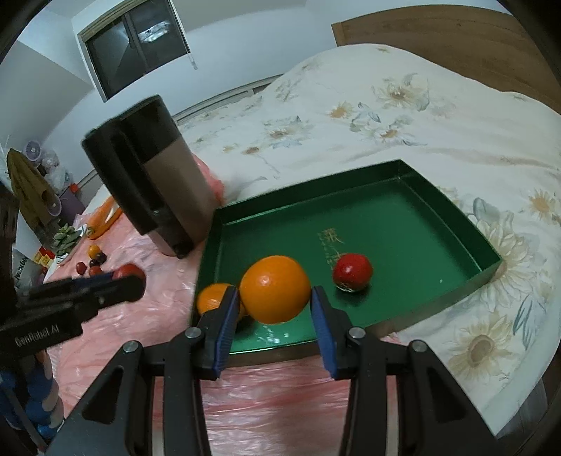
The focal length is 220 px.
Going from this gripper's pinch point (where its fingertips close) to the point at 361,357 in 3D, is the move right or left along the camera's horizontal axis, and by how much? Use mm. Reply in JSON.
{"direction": "right", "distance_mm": 29}

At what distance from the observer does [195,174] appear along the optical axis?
0.306 meters

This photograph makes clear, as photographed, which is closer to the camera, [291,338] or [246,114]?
[291,338]

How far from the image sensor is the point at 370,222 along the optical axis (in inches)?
9.58

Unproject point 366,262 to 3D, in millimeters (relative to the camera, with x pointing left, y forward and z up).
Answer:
(-79, 172, -23)

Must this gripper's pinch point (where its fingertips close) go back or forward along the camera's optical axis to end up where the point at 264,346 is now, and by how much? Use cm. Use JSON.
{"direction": "forward", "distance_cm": 4.3}

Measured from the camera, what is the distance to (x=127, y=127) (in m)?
0.190

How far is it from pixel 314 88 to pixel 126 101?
70.97 inches

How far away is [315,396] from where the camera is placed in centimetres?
12.3

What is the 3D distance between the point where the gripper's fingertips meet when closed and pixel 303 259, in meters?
0.110

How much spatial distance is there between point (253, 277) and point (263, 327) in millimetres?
99

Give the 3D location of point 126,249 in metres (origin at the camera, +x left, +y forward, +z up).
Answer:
(0.300, 0.363, -0.028)

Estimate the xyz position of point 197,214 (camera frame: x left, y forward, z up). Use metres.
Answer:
(0.118, 0.316, 0.032)

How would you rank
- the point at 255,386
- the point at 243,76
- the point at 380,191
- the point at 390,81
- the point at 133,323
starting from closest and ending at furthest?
the point at 255,386 → the point at 133,323 → the point at 380,191 → the point at 390,81 → the point at 243,76

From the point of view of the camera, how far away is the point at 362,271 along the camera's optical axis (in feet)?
0.551

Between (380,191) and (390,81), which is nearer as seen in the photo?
(380,191)

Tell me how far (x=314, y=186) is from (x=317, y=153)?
5.26 inches

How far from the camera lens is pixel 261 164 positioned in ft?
1.396

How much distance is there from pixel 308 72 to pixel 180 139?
75.1cm

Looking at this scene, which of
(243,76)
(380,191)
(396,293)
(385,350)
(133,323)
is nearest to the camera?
(385,350)

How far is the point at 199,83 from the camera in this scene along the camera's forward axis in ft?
4.831

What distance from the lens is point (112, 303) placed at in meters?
0.112

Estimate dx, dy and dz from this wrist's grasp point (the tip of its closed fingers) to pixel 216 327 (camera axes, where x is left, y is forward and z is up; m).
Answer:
(0.025, -0.048, -0.002)

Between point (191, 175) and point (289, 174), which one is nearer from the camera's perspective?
point (191, 175)

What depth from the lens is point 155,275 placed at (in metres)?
0.288

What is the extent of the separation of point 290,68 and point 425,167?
1929 millimetres

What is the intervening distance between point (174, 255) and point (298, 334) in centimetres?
23.7
